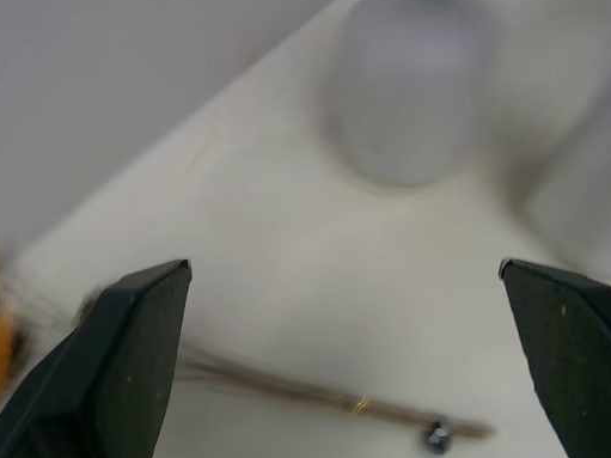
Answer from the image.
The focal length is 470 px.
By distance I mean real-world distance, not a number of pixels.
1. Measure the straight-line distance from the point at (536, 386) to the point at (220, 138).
23.9 centimetres
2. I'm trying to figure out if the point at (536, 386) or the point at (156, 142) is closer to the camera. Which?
the point at (536, 386)
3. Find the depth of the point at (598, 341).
7.1 centimetres
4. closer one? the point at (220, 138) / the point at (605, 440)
the point at (605, 440)
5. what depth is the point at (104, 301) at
7.4 centimetres
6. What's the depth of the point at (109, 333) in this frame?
6.8 centimetres
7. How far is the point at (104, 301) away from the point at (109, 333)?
0.8 centimetres
